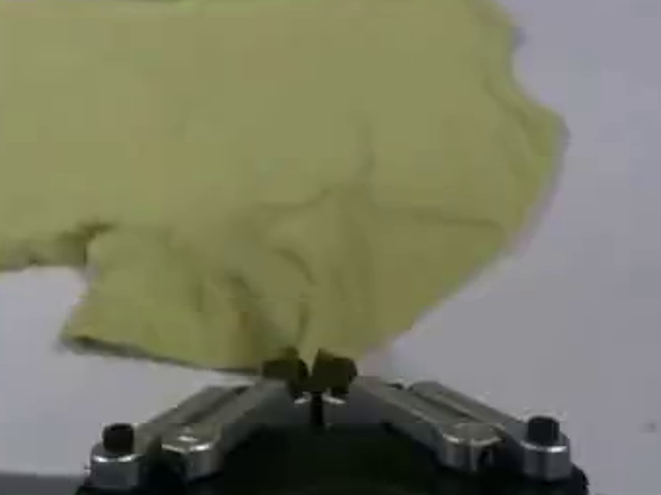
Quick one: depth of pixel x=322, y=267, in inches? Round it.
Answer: 11in
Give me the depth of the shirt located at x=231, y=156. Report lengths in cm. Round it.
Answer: 36cm
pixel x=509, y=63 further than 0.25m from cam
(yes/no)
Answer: yes
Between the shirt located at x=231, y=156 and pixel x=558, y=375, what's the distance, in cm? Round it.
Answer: 21cm
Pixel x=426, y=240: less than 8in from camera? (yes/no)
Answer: no
